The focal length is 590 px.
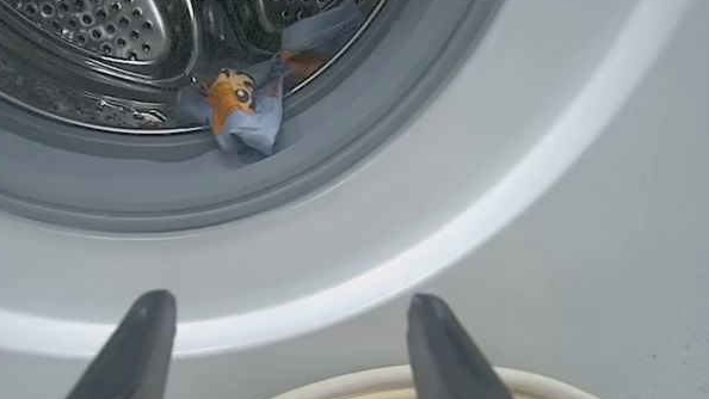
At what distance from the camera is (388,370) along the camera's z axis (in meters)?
0.366

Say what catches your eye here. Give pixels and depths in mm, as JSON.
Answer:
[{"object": "washing machine", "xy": [624, 129], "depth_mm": 299}]

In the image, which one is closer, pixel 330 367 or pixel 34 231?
pixel 34 231

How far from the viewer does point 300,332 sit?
348 millimetres

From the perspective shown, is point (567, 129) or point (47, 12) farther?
point (47, 12)

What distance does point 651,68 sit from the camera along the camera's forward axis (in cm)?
28.0

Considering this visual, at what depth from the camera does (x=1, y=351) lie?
0.311 metres

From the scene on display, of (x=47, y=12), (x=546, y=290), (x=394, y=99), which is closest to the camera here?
(x=394, y=99)

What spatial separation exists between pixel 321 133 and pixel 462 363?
0.217m

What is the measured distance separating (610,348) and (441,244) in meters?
0.175

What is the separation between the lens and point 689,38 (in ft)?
0.901

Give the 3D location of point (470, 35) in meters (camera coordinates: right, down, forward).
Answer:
(0.052, -0.073, 0.272)

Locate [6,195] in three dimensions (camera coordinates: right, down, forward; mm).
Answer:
(-166, -2, 269)

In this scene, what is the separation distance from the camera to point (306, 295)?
0.352 m

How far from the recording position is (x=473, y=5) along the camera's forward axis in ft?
0.862

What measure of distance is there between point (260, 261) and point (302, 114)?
3.57 inches

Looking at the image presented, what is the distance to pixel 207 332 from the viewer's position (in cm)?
34.9

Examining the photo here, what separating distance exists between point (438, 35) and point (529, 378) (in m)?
0.209
